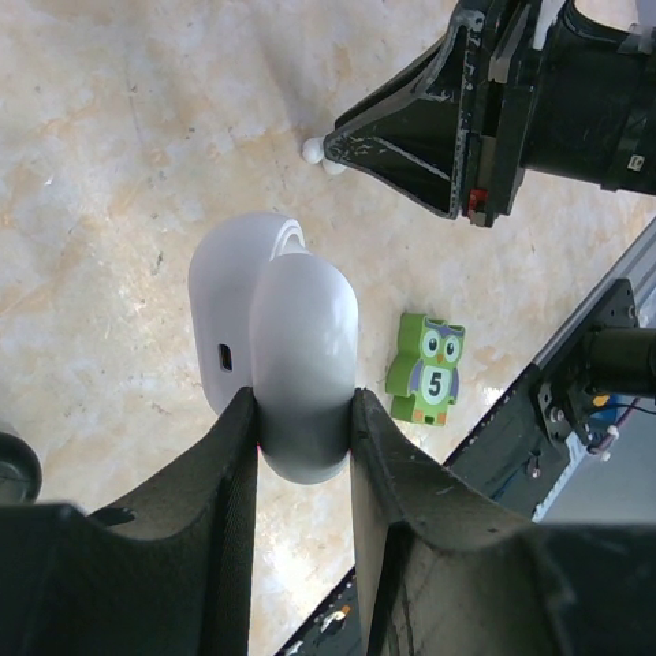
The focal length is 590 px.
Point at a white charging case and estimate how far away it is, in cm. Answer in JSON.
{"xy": [271, 294], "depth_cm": 12.2}
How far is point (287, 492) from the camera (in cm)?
33.8
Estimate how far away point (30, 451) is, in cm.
23.3
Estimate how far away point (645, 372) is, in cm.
49.7
